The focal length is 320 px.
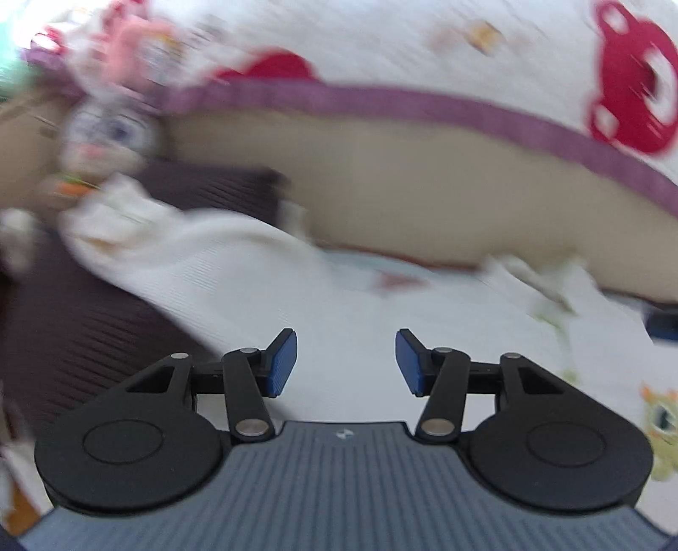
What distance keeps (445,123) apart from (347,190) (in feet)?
0.608

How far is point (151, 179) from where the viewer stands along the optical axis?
1.062 feet

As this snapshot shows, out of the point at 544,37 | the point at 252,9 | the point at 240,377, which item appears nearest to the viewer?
the point at 240,377

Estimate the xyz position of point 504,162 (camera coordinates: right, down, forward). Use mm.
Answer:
(225, -153, 381)

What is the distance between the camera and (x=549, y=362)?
0.327 metres

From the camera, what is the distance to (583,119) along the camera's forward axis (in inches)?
11.50

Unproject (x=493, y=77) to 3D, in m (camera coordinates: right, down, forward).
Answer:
(0.190, -0.246, 0.311)

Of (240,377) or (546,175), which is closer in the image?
(240,377)

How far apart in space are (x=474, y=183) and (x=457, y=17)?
23.9 cm

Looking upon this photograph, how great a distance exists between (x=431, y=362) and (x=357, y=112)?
38.2cm

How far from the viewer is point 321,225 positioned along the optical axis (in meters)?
0.532

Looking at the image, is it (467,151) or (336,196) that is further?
(336,196)

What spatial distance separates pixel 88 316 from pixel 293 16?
44.7 centimetres

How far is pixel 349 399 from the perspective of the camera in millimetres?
305

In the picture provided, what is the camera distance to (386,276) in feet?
1.550

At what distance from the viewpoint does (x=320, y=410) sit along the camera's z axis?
0.295 metres

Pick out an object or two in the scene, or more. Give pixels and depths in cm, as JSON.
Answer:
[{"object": "white shirt", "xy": [347, 304], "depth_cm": 42.0}]

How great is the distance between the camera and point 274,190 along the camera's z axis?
32.3 cm
